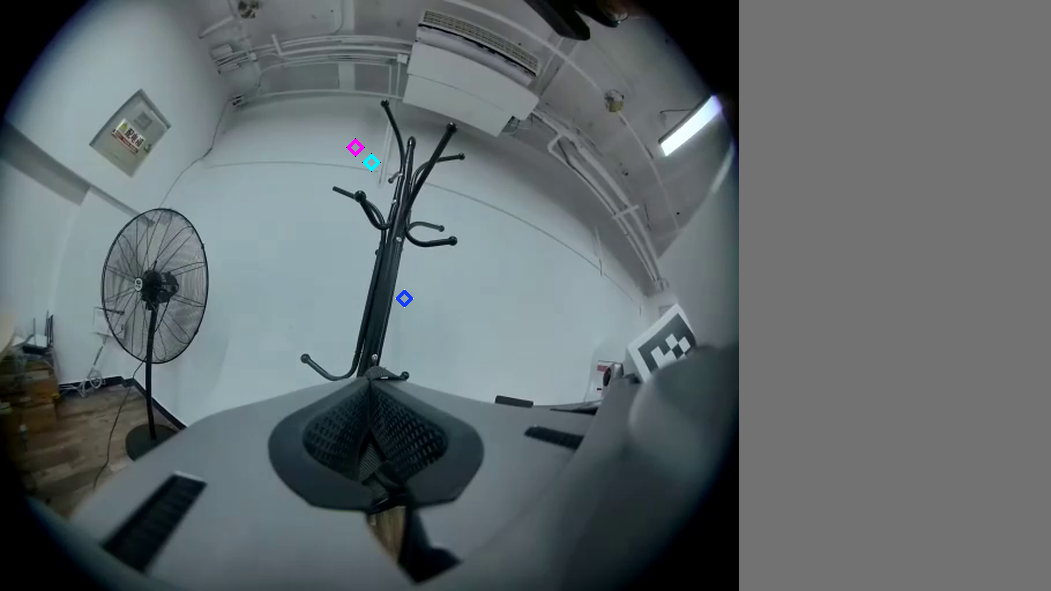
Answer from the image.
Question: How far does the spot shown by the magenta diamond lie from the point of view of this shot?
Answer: 120 cm

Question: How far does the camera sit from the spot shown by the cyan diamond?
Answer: 117 cm

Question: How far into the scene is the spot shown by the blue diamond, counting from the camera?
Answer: 98 cm

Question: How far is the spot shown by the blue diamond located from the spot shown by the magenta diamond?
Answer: 131 cm

